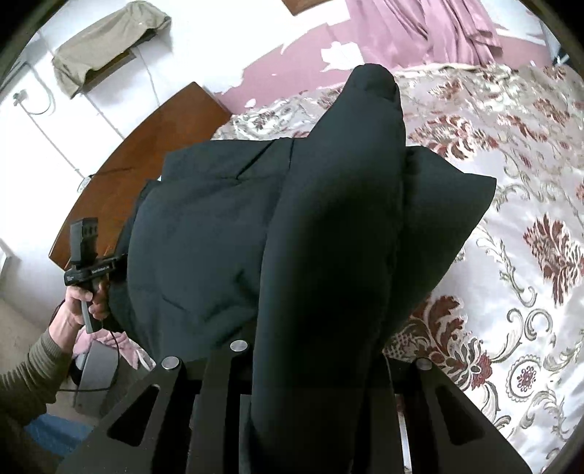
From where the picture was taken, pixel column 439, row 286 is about 228 millimetres away.
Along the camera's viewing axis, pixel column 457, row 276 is 219 millimetres out.
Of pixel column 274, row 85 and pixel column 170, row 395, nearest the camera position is pixel column 170, row 395.
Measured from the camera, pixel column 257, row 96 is 1236 millimetres away.
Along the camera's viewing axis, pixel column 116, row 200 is 918 millimetres out.
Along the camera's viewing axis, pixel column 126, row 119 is 925 millimetres out.
